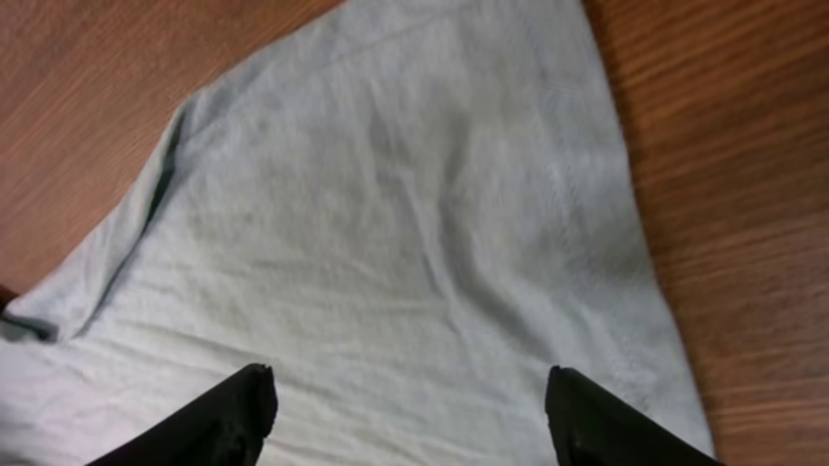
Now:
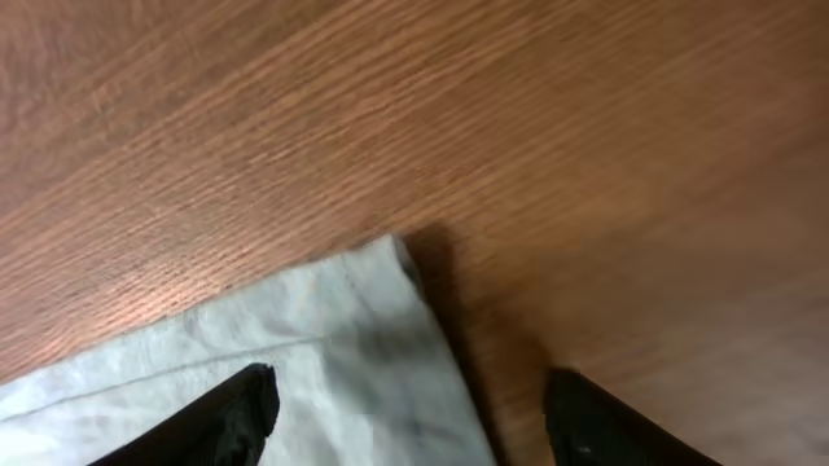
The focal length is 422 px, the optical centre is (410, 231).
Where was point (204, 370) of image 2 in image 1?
[343, 68]
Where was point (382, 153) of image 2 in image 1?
out of view
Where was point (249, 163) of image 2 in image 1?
out of view
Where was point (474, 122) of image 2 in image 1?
out of view
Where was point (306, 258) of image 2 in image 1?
out of view
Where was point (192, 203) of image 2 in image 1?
out of view
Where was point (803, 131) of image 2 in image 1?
out of view
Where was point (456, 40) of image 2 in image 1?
out of view
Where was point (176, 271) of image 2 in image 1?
out of view
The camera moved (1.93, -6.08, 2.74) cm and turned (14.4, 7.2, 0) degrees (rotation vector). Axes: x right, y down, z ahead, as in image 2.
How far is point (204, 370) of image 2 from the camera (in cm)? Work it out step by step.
In image 1: (343, 68)
Lens distortion: small
With the camera's turn undone = (343, 68) rotated by (-14.4, -7.2, 0) degrees = (293, 179)
Parallax in y = 179 - 370 = -191 px
Pixels from centre = 179 - 231 = -52 px
Depth = (focal length * move down - pixels from centre * move ahead) / parallax = (422 * (-6.08) - (-52) * 2.74) / (-191) = (-2565.76 - (-142.48)) / (-191) = -2423.28 / (-191) = 12.7 cm
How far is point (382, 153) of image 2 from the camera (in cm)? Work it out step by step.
In image 1: out of view, so can't triangulate
Estimated depth ≈ 11.2 cm
